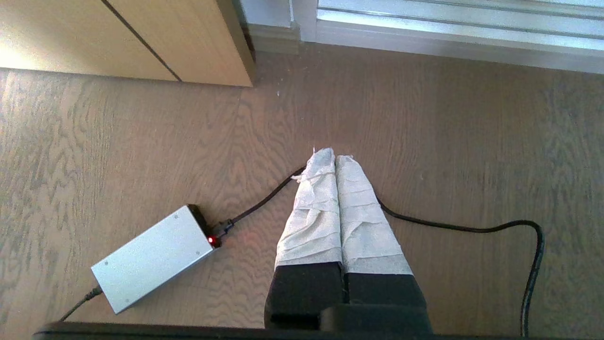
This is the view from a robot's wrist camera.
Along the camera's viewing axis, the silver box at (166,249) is 58.3 cm out.
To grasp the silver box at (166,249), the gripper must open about 10.2 cm.
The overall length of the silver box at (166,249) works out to 21.8 cm.
